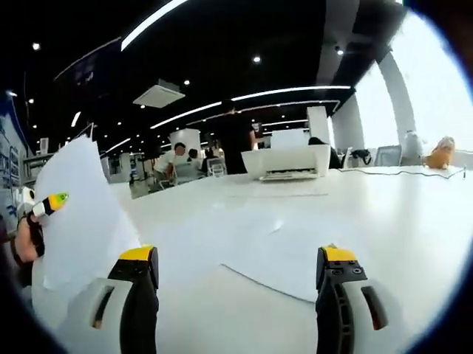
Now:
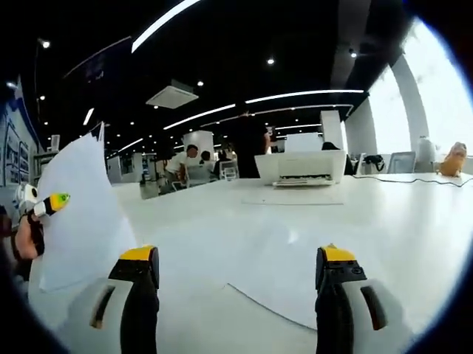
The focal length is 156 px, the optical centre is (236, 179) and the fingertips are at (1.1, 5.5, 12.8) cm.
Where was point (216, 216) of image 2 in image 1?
[207, 210]
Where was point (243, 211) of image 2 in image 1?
[233, 205]
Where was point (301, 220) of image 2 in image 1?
[289, 212]
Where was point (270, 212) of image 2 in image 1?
[258, 205]
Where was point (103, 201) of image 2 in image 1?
[102, 200]
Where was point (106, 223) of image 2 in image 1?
[105, 221]
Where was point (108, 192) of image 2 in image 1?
[106, 191]
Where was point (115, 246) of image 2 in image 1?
[115, 243]
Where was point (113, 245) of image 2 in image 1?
[113, 241]
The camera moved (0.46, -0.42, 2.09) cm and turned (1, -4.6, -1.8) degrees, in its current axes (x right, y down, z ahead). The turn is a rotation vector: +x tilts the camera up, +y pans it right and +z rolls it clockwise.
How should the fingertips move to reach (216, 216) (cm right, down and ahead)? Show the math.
Same point in image 1: (207, 210)
Lens distortion: small
Corrected for the turn = (207, 210) rotated by (-1, 4.6, 1.8) degrees = (219, 212)
Shift in y = 212 − 216 = -4 px, too small to triangulate
Depth by eye ≈ 35.9 cm
Right of the camera ≈ -4.9 cm
Down from the camera ≈ 8.7 cm
Offset = (right, down, depth) − fingertips = (-4.9, 8.7, 35.9) − (1.1, 5.5, 12.8) = (-6.0, 3.2, 23.1) cm
Would closing now pinch that exact spot? no
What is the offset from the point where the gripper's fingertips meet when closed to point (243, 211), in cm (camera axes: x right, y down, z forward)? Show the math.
Same point in image 1: (233, 205)
Lens distortion: small
Corrected for the turn = (233, 205) rotated by (-1, 4.6, 1.8) degrees = (245, 208)
Shift in y = 208 − 211 = -3 px, too small to triangulate
Depth by eye ≈ 38.6 cm
Right of the camera = (x − centre x) × depth / focal length = (243 − 236) × 38.6 / 156 = 1.7 cm
Down from the camera = (y − centre y) × depth / focal length = (211 − 179) × 38.6 / 156 = 7.9 cm
Offset = (right, down, depth) − fingertips = (1.7, 7.9, 38.6) − (1.1, 5.5, 12.8) = (0.6, 2.4, 25.8) cm
Would closing now pinch that exact spot? no
